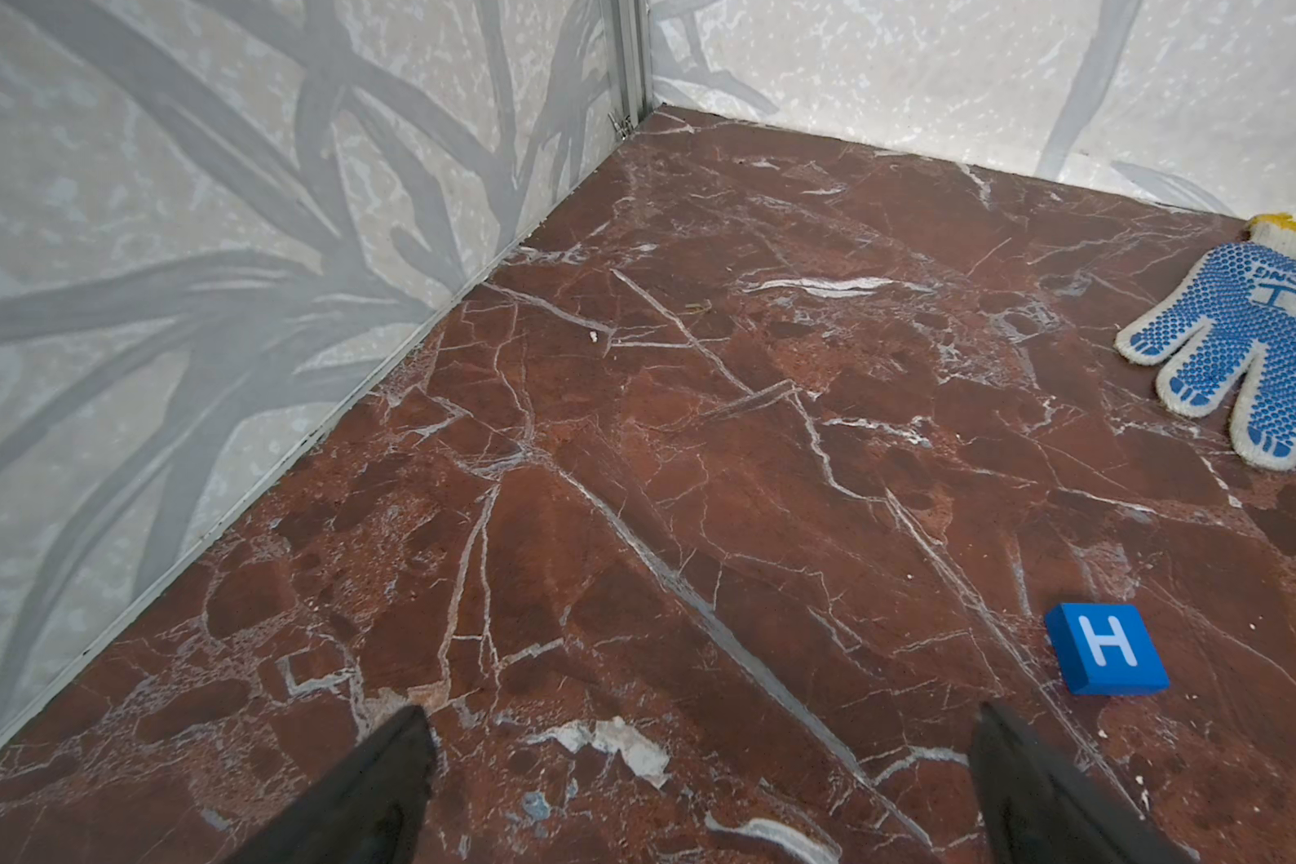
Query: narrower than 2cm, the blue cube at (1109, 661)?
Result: No
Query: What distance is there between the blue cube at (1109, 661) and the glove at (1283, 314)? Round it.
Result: Around 27cm
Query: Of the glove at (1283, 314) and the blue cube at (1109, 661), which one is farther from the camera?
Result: The glove
